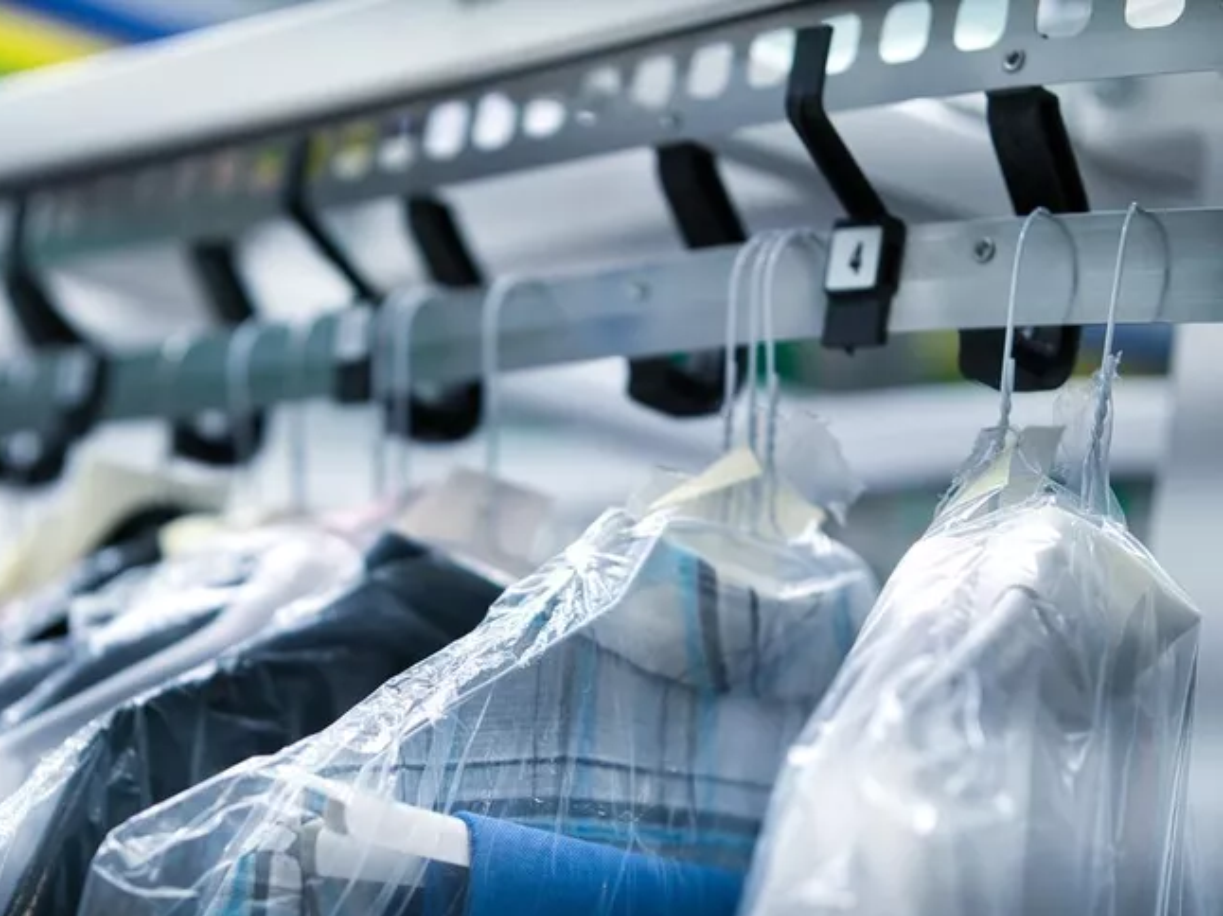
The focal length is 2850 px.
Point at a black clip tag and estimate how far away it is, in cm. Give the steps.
Pixel: (862, 207)
Opposite edges: (805, 29), (877, 343)
Size in the image = √((877 − 805)² + (343 − 29)²) = 322 px
Actual size ≈ 13.0 cm
Distance = focal length × actual size / size in the image = 2850 × 13.0 / 322 = 115.1 cm
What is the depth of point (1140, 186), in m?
1.230
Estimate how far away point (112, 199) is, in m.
1.560
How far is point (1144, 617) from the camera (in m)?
1.003
